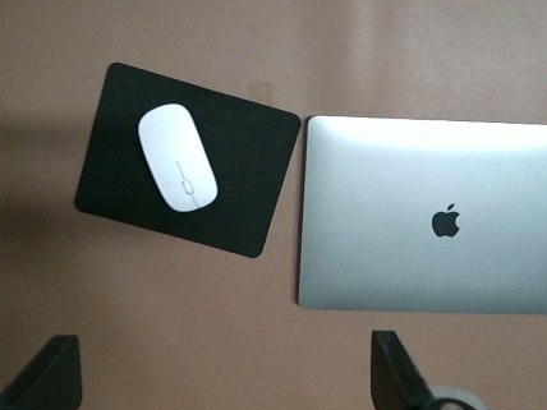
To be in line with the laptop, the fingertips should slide 7.7 inches right.
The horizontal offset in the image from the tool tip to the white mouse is 3.2 inches left.
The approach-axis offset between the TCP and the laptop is 14.3 inches.
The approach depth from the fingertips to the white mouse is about 13.4 inches.
